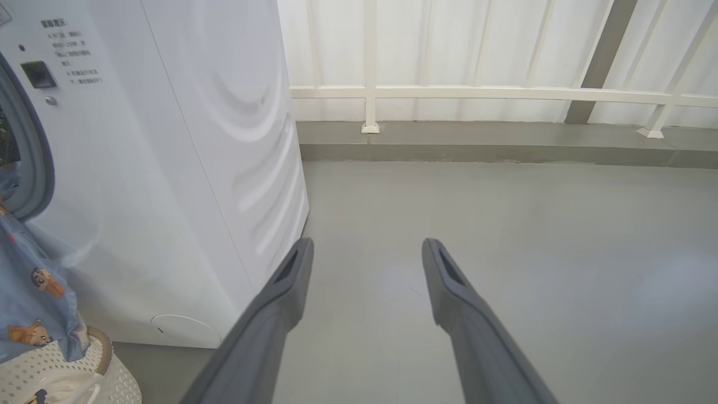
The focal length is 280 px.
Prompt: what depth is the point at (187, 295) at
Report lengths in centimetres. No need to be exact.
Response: about 36cm

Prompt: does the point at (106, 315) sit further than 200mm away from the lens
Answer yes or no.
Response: yes

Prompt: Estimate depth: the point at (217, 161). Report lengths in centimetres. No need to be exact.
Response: about 32cm

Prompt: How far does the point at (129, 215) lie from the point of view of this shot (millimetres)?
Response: about 275mm

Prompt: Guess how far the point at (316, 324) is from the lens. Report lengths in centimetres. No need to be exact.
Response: about 50cm

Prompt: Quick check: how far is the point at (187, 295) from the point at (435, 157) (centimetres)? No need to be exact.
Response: about 84cm

